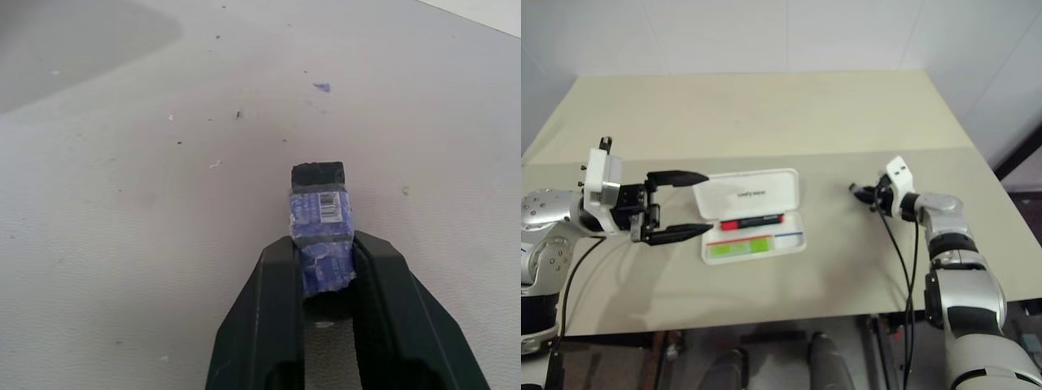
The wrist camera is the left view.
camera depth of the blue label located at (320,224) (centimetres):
8.9
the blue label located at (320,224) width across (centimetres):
1.2
